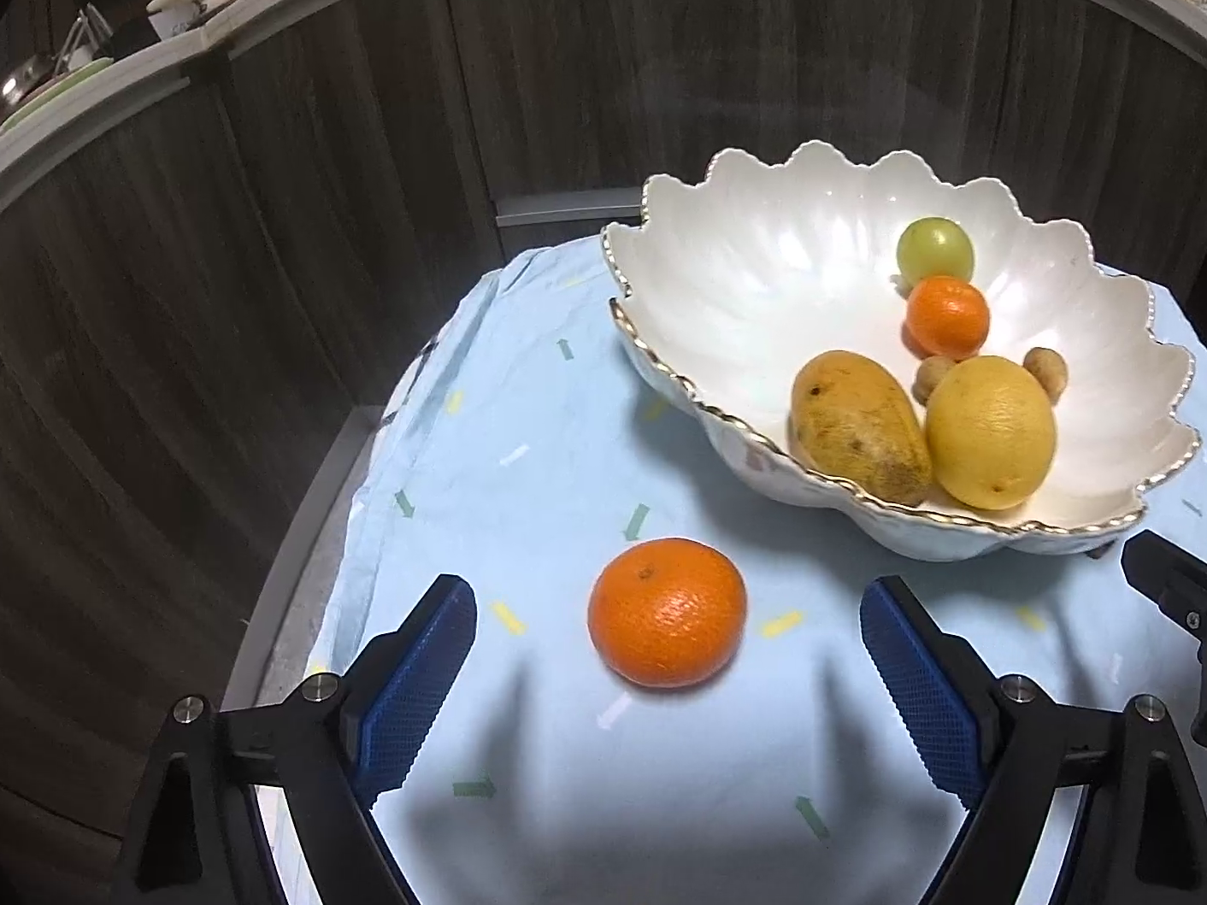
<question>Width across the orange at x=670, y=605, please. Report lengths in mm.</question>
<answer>45 millimeters</answer>
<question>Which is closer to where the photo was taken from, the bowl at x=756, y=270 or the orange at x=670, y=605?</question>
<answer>the orange</answer>
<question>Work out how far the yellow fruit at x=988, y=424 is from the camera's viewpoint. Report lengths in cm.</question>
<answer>15.4 centimeters</answer>
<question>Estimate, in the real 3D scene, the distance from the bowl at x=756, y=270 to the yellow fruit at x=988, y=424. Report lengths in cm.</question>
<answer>16.9 centimeters</answer>
